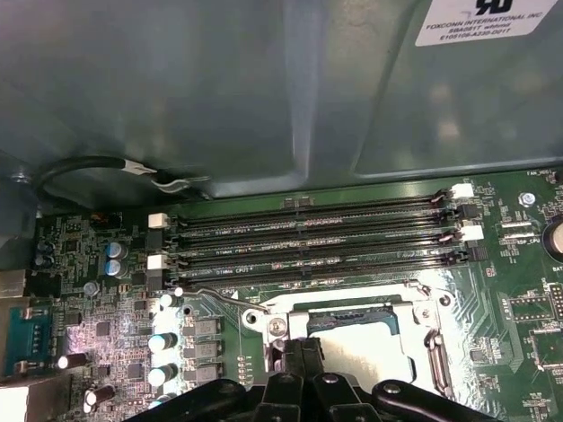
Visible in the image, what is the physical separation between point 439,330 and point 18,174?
0.197 meters

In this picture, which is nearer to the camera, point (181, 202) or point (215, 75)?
point (215, 75)

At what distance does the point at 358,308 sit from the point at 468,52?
0.390ft

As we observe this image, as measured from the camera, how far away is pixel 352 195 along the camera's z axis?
191 millimetres

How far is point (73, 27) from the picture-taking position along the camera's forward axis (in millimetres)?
83

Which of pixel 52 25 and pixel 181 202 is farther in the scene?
pixel 181 202

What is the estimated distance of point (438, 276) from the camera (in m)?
0.179

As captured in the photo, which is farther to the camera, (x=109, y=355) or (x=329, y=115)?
(x=109, y=355)

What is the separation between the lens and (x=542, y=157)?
18.4 centimetres

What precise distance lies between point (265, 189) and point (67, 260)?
0.114m

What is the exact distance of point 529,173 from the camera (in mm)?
191

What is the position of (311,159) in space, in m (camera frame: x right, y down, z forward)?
(0.014, -0.024, 0.163)

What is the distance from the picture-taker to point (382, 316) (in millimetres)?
171

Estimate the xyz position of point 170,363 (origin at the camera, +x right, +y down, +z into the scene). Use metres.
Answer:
(-0.055, 0.076, 0.174)

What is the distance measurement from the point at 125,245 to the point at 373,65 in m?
0.155

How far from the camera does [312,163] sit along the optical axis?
169 millimetres

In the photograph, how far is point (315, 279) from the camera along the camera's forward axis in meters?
0.181
